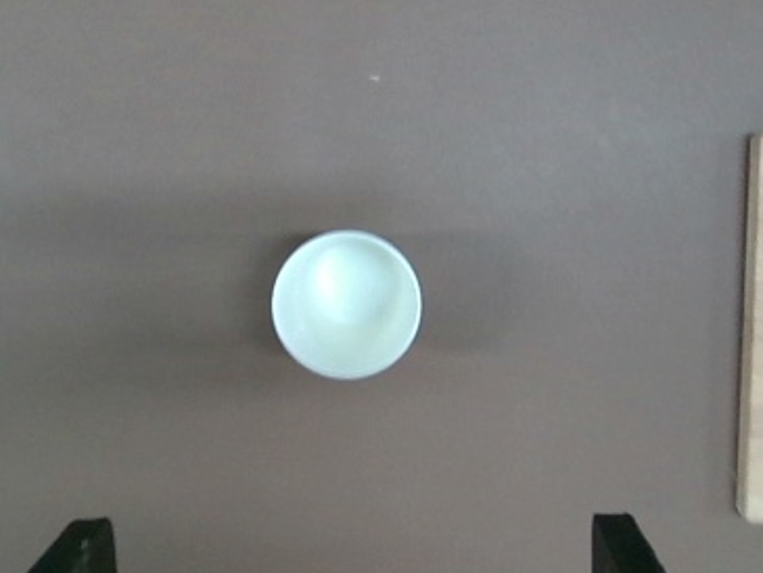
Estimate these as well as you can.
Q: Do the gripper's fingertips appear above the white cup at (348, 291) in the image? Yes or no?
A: No
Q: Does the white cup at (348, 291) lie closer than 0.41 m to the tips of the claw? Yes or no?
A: Yes
